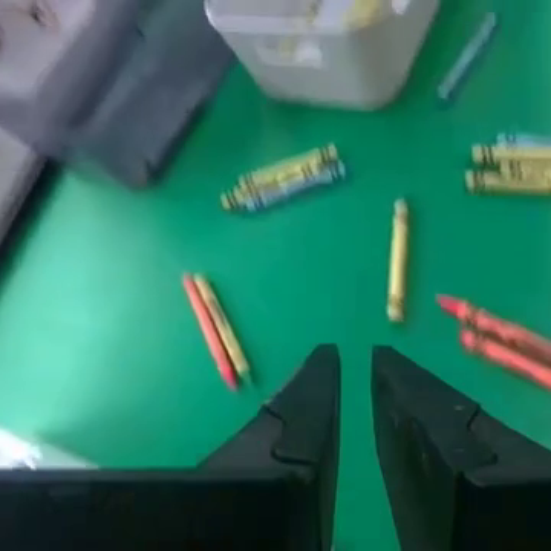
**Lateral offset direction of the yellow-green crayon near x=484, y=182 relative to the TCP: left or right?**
right

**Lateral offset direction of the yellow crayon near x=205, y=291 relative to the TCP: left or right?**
left

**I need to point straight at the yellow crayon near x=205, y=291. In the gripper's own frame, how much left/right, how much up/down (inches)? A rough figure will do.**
left 3 inches, down 3 inches

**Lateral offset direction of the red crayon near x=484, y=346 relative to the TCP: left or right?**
right

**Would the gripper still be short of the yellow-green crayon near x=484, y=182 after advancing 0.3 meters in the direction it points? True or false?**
false

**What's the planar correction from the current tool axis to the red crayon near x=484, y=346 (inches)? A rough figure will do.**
right 3 inches, down 3 inches

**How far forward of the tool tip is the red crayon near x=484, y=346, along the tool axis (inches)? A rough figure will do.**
around 6 inches

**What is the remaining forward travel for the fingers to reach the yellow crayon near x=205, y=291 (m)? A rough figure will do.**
around 0.22 meters

